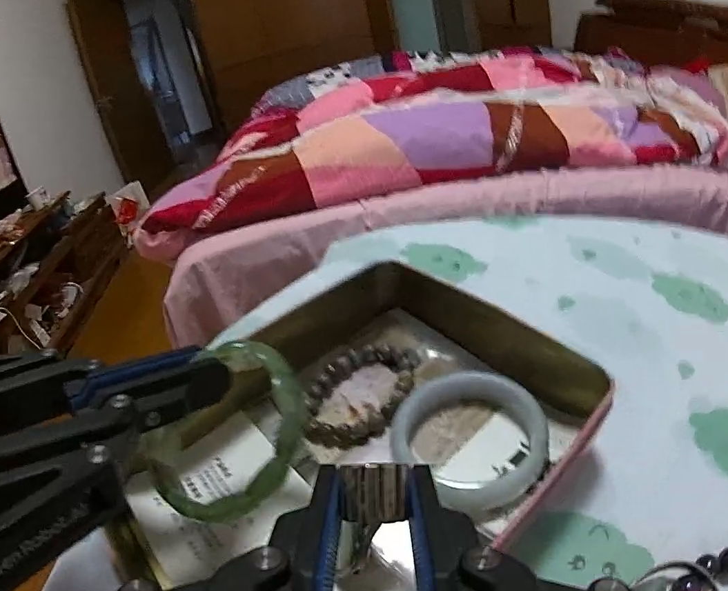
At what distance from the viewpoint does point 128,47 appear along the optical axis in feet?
9.621

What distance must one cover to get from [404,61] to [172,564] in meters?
2.102

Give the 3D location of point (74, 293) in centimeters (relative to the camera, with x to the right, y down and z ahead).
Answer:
(-129.0, -6.8, 158.4)

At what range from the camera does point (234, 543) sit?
15.5 cm

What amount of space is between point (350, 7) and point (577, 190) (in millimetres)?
2659

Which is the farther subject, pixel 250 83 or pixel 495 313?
pixel 250 83

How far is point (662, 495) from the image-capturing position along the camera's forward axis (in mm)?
140

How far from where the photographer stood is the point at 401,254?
0.319 meters

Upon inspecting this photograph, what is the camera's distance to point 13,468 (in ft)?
0.243

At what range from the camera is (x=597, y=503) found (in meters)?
0.148

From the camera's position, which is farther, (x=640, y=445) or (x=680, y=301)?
(x=680, y=301)

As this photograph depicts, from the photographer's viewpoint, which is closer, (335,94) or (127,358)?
(335,94)

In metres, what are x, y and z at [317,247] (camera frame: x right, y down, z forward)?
(-0.085, -0.090, 0.778)

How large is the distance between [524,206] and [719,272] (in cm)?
55.7

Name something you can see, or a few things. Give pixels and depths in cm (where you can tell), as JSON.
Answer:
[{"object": "ribbed metal watch band", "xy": [375, 492]}, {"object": "pale jade bangle", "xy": [468, 434]}, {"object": "brown bead bracelet", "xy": [361, 394]}, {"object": "desk", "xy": [727, 349], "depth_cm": 19.1}]

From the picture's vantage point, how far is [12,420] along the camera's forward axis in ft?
0.357

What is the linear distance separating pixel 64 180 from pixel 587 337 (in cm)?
283.9

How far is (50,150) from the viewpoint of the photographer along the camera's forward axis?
1959mm
